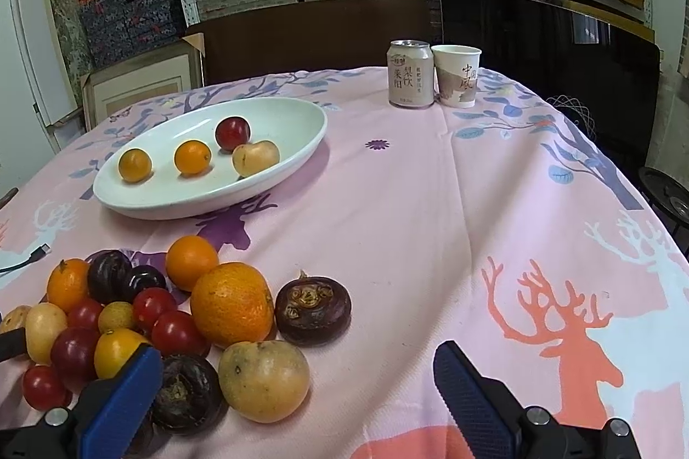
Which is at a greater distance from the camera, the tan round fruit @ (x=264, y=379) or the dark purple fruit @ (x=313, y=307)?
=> Between the tan round fruit @ (x=264, y=379) and the dark purple fruit @ (x=313, y=307), the more distant from the lens is the dark purple fruit.
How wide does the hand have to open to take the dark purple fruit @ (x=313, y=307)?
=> In reality, the dark purple fruit @ (x=313, y=307) is 4.0 cm wide.
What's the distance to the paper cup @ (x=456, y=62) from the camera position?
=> The paper cup @ (x=456, y=62) lies at roughly 35.9 cm from the camera.
